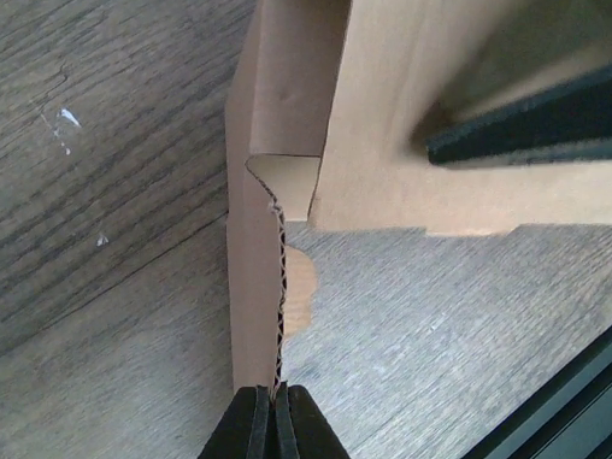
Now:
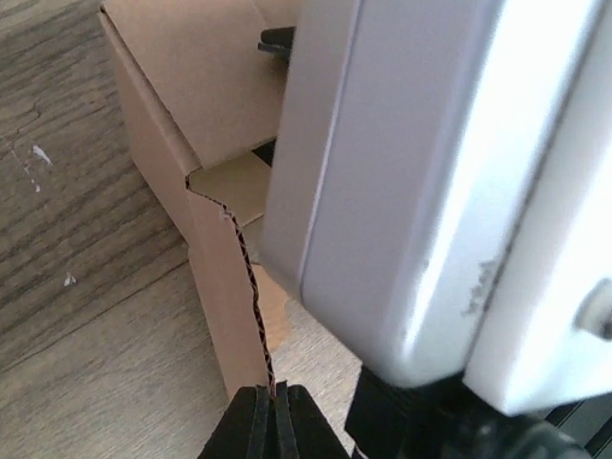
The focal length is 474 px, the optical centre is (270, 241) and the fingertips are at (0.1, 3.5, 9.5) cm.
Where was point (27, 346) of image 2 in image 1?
[65, 304]
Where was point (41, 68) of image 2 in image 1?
[65, 30]
